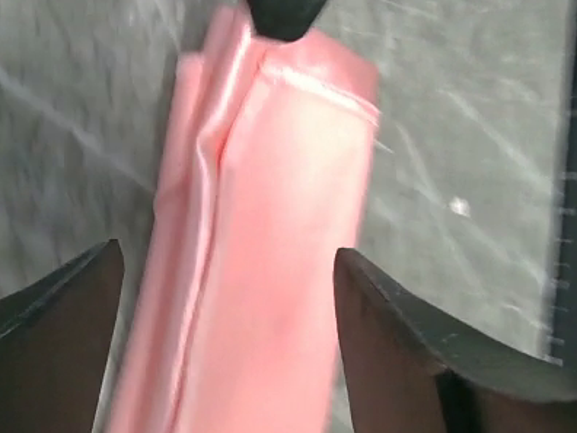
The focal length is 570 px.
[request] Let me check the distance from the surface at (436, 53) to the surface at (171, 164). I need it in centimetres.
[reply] My estimate is 16 centimetres.
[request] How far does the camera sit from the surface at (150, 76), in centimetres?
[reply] Estimated at 22 centimetres.
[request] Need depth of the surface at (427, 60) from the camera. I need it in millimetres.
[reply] Maybe 287 millimetres.
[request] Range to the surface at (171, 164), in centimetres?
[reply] It's roughly 21 centimetres from the lens.
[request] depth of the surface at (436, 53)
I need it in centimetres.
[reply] The surface at (436, 53) sits about 29 centimetres away.
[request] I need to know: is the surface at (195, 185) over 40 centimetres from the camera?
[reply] nope
